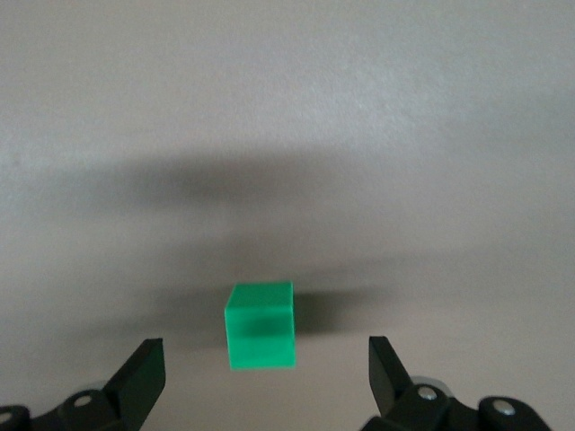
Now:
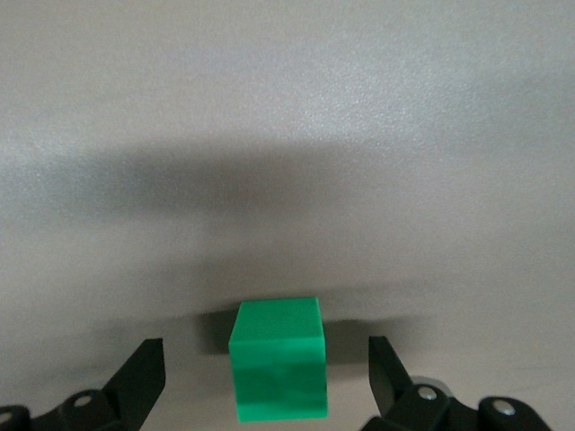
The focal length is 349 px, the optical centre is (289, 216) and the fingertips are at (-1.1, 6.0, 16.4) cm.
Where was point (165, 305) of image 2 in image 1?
[165, 281]
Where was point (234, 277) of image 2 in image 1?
[226, 258]
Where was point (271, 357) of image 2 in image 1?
[255, 320]
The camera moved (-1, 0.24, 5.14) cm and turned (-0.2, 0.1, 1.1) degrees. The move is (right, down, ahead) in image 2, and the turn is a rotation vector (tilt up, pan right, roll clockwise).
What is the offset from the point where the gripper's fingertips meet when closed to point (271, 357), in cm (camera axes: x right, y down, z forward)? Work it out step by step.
In image 1: (255, 320)
Lens distortion: small
Without the rotation = (255, 320) rotated by (0.2, -0.1, -1.1) degrees = (256, 319)
Shift in y = 319 - 357 = -38 px
Pixels from centre = 319 - 216 = 103 px
Depth = (focal length · move down - pixels from centre · move ahead) / shift = (349 · 0.24 - 103 · 5.14) / (-38) = (83.76 - 529.42) / (-38) = -445.66 / (-38) = 11.7 cm
Right of the camera = (x - centre x) · depth / focal length = (271 - 289) · 11.7 / 349 = -0.6 cm
Down from the camera = (y - centre y) · depth / focal length = (357 - 216) · 11.7 / 349 = 4.7 cm
From the fingertips = (right, down, depth) - fingertips = (-0.6, 4.7, 11.7) - (-1.1, 6.0, 16.4) = (0.5, -1.3, -4.7) cm
Would the fingertips close on that exact spot? maybe
